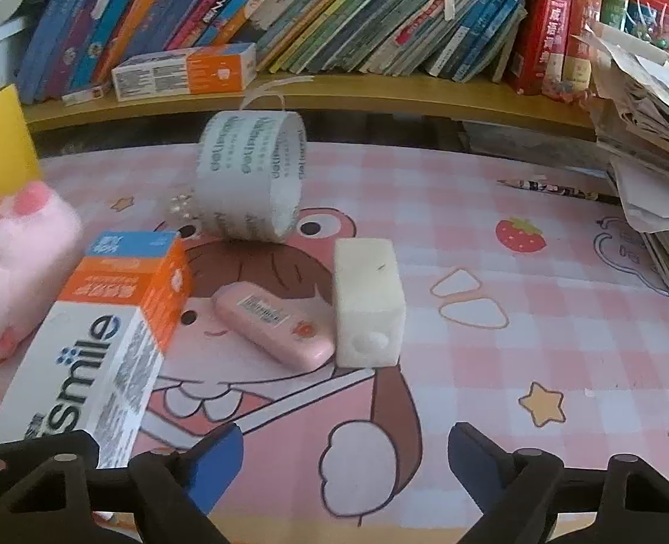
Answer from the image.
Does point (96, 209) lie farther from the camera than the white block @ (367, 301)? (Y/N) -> Y
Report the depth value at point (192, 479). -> 9 centimetres
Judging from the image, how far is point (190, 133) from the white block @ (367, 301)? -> 35 centimetres
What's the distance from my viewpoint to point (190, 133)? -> 44 centimetres
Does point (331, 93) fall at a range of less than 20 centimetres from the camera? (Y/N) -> N
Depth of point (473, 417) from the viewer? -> 19 centimetres
